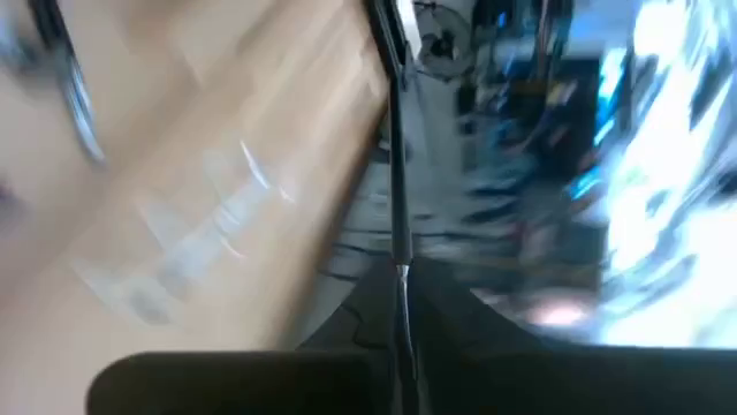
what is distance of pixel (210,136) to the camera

approximately 0.322m

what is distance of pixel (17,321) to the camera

approximately 0.217m

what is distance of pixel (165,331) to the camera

approximately 0.306m

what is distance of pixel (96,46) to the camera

approximately 0.234m

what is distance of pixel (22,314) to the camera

approximately 0.218m

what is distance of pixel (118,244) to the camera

approximately 0.263m

